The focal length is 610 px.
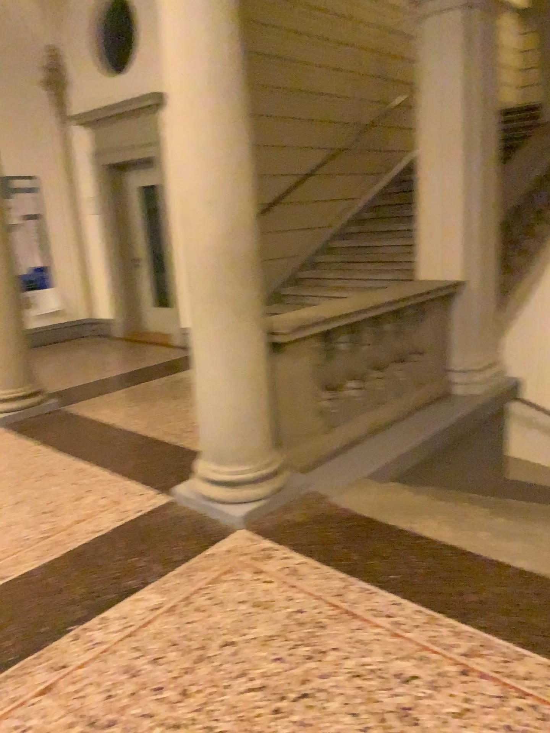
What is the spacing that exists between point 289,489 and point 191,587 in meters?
0.93

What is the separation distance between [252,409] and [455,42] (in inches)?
120

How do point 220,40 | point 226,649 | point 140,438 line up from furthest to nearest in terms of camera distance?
1. point 140,438
2. point 220,40
3. point 226,649

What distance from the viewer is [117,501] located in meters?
3.29

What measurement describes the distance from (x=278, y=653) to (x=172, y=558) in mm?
783

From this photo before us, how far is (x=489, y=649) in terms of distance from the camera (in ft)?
6.64

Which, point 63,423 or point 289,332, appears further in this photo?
point 63,423

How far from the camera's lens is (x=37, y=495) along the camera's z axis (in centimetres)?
344

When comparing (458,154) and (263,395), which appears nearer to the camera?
(263,395)

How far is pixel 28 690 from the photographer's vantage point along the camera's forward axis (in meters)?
2.00

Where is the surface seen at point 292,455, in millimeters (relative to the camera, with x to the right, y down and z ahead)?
(105, 554, 3471)

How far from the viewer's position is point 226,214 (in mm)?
2811

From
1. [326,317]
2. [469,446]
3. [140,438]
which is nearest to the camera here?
[326,317]

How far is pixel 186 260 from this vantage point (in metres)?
2.83

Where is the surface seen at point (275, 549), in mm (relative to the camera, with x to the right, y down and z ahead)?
(5, 855, 2713)

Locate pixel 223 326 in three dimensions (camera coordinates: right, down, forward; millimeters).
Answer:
(-241, -153, 2910)

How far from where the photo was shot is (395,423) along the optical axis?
4238 mm

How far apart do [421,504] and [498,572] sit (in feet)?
1.97

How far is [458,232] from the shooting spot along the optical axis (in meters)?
4.55

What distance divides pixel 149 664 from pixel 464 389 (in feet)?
11.3

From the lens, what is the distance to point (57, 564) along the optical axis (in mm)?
2709

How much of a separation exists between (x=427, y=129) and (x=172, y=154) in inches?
98.4
